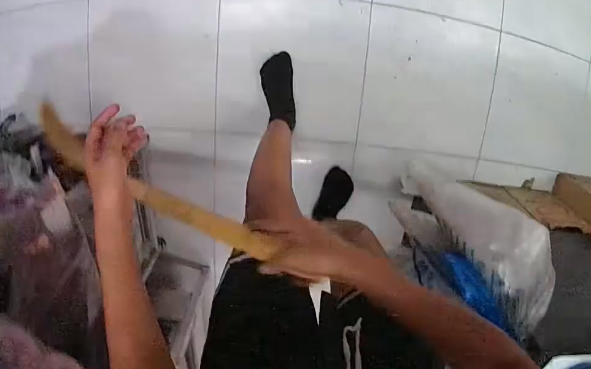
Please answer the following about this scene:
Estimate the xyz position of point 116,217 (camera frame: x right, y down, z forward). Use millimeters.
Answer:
(-190, 35, 369)

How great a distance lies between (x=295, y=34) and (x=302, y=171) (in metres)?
0.390

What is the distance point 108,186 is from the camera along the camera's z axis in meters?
0.375

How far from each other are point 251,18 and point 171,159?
493mm

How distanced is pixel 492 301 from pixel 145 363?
1.696ft

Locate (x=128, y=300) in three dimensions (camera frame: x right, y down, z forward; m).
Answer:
(-0.174, 0.122, 0.355)

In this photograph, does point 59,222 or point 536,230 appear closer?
point 59,222

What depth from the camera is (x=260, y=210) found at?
67.8 centimetres

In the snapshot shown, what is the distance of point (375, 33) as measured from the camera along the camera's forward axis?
940 mm

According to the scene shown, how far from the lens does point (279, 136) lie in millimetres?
851

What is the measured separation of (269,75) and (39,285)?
29.95 inches

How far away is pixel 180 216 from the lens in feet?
1.822

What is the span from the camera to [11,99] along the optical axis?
37.38 inches

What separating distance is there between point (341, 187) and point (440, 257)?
493mm

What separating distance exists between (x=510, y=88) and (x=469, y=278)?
72.8 centimetres

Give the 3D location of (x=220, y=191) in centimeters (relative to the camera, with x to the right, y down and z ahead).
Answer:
(-22.6, 2.0, 113.2)

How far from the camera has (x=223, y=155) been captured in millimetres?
1081

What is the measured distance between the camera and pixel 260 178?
2.369ft

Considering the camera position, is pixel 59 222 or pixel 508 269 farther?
pixel 508 269

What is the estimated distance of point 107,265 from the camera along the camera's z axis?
0.358 meters
